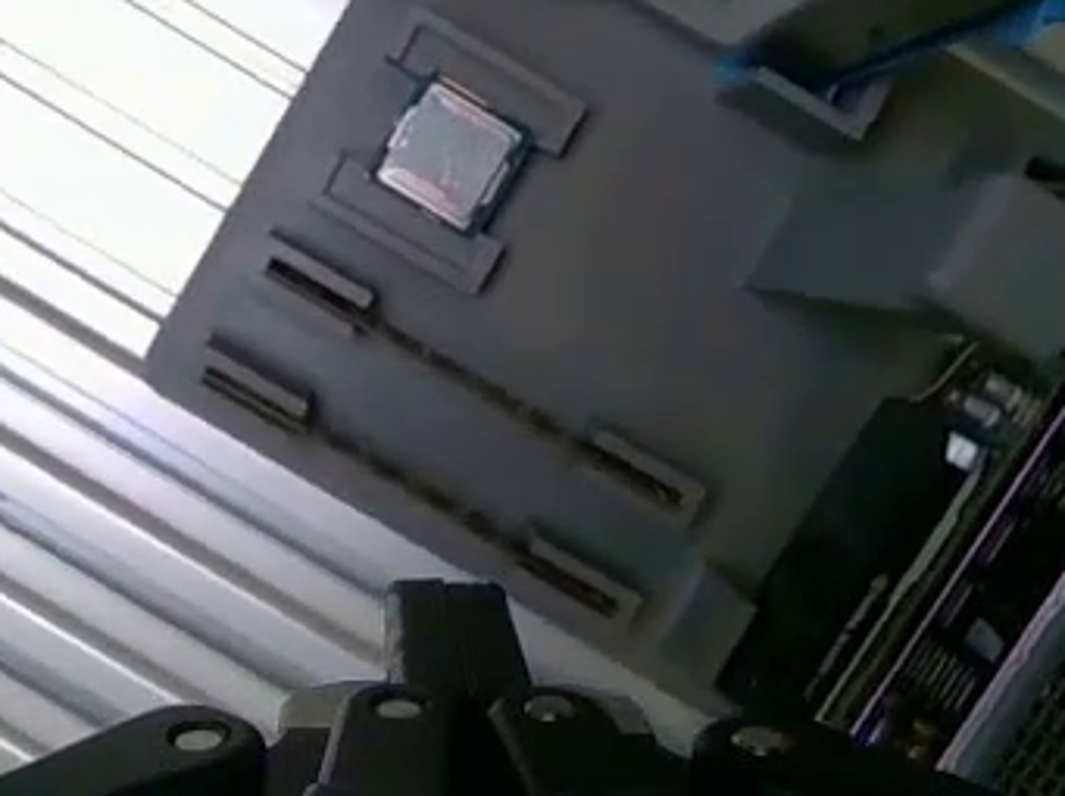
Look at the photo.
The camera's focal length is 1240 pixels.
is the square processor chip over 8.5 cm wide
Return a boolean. False
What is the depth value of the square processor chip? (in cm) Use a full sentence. The distance between the lens and the square processor chip is 35.4 cm.
